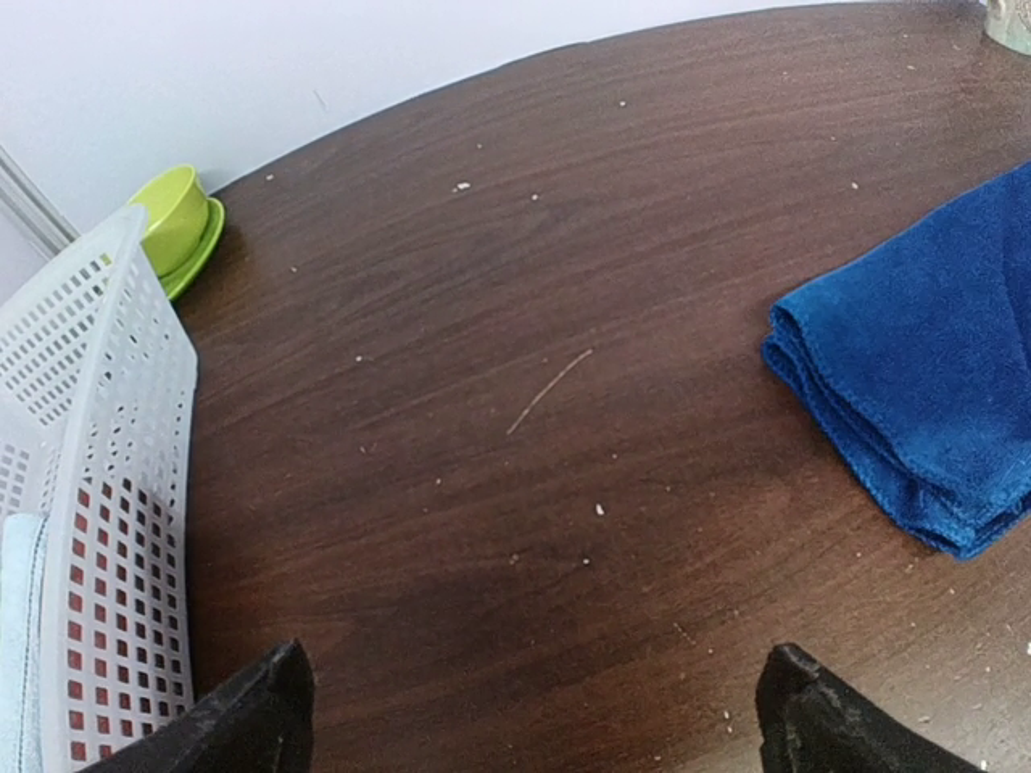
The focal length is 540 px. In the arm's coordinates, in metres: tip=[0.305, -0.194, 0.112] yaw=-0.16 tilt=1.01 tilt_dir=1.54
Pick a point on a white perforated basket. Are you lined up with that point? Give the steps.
White perforated basket: pixel (97, 483)
Where the gripper would land if lowered vertically: (588, 698)
Offset right in the image ≈ -0.180 m
Offset up in the image ≈ 0.056 m
Image right, in the arm's axes = (cos(yaw), sin(yaw)) = (cos(-0.16), sin(-0.16)) = (0.987, -0.159)
Image up, in the arm's axes = (-sin(yaw), cos(yaw)) = (0.159, 0.987)
Move = offset right × image right + offset up × image up = -0.180 × (0.987, -0.159) + 0.056 × (0.159, 0.987) = (-0.169, 0.084) m
New position = tip + move = (0.305, -0.194) + (-0.169, 0.084) = (0.136, -0.110) m
Distance to move = √((-0.169)² + 0.084²) = 0.189 m
Lined up (within 0.02 m)? 0.189 ≥ 0.02, so no
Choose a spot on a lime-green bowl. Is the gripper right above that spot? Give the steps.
Lime-green bowl: pixel (169, 218)
Where the gripper would land if lowered vertically: (588, 698)
Offset right in the image ≈ -0.289 m
Offset up in the image ≈ 0.290 m
Image right, in the arm's axes = (cos(yaw), sin(yaw)) = (cos(-0.16), sin(-0.16)) = (0.987, -0.159)
Image up, in the arm's axes = (-sin(yaw), cos(yaw)) = (0.159, 0.987)
Move = offset right × image right + offset up × image up = -0.289 × (0.987, -0.159) + 0.290 × (0.159, 0.987) = (-0.239, 0.332) m
New position = tip + move = (0.305, -0.194) + (-0.239, 0.332) = (0.066, 0.138) m
Distance to move = √((-0.239)² + 0.332²) = 0.409 m
Lined up (within 0.02 m)? 0.409 ≥ 0.02, so no
